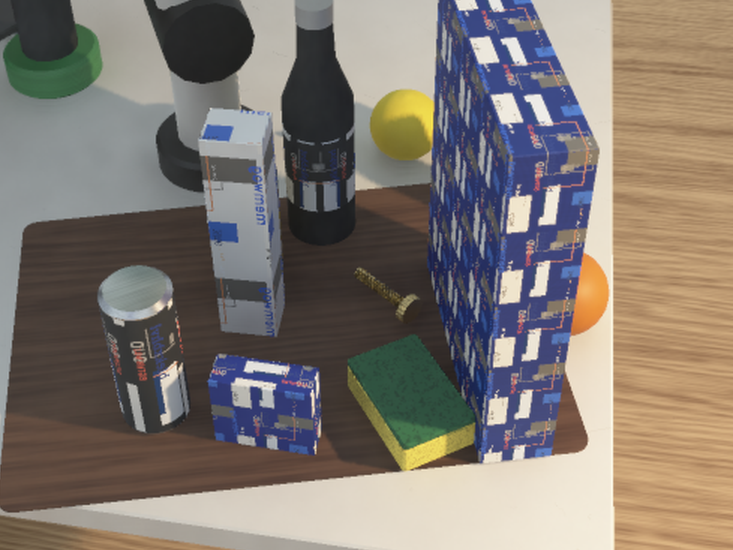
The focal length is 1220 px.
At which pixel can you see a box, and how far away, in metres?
(243, 219), 0.904 metres

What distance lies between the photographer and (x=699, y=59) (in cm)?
231.6

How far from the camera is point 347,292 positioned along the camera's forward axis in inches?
40.49

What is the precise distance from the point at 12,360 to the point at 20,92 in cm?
36.7

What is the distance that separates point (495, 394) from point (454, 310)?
105mm

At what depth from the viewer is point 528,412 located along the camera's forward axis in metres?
0.87

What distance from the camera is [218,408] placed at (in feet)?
2.92

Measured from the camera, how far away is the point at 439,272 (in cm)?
98.9

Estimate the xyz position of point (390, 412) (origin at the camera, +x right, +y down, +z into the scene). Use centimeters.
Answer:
(1.7, 10.0, 89.8)

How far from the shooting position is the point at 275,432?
2.948 ft

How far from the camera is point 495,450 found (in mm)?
896

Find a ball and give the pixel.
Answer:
(403, 125)

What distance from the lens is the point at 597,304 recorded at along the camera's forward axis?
95.8 centimetres

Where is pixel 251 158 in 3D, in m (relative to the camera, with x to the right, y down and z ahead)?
(-0.082, -0.083, 0.861)

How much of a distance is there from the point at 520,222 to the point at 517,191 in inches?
1.02

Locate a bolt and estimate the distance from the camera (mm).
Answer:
[402, 304], 990 mm

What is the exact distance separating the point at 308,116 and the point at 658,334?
1.00 m
